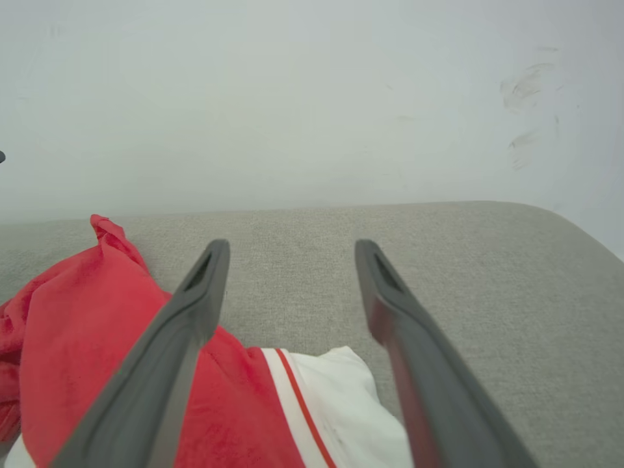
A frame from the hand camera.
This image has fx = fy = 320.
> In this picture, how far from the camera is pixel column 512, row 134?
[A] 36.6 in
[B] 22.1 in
[B]
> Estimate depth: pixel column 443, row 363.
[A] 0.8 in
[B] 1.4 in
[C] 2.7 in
[C]
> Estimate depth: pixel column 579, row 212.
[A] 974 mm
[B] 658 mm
[B]
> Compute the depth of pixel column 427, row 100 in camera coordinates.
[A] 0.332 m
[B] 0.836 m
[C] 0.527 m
[C]
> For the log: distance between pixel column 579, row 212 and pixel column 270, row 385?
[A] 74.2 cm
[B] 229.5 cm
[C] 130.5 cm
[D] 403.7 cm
[A]
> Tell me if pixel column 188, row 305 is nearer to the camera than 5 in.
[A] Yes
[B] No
[A]
